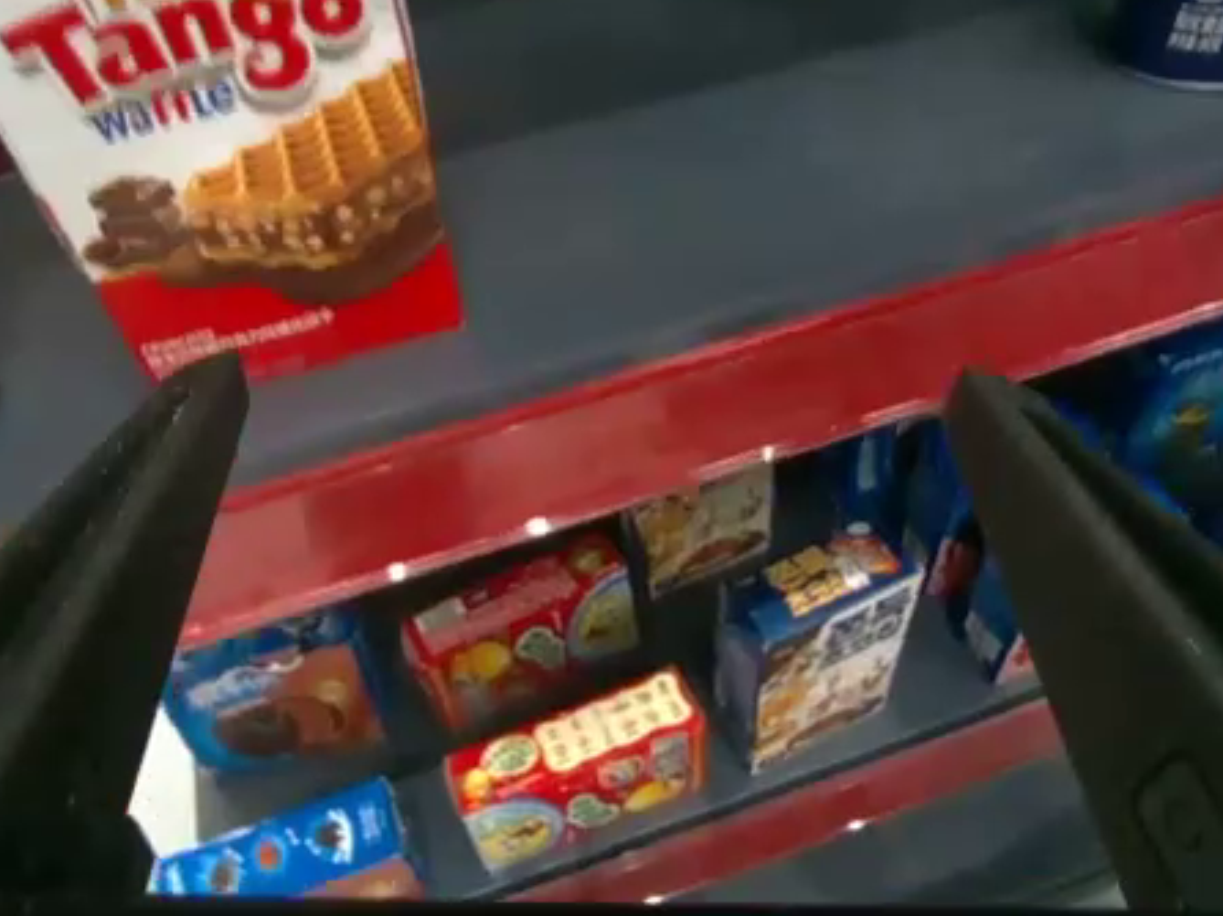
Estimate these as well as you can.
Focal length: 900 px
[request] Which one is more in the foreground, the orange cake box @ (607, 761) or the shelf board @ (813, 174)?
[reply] The shelf board.
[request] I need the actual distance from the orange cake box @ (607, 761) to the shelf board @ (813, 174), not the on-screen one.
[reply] 34.8 cm.
